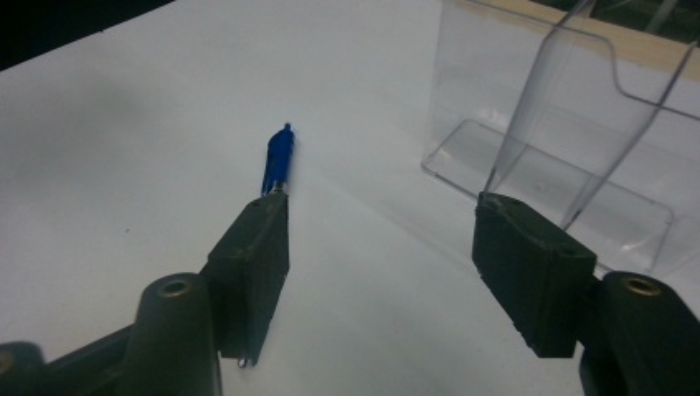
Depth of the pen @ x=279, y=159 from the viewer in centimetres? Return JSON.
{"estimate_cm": 21.6}

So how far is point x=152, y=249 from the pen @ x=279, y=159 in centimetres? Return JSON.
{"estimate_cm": 8.5}

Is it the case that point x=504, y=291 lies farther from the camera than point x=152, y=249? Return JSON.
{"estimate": false}

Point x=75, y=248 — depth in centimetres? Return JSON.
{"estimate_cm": 19.0}

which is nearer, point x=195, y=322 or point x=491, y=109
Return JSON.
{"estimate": "point x=195, y=322"}

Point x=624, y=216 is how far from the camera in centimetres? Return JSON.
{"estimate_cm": 18.6}

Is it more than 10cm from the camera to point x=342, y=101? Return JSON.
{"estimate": true}

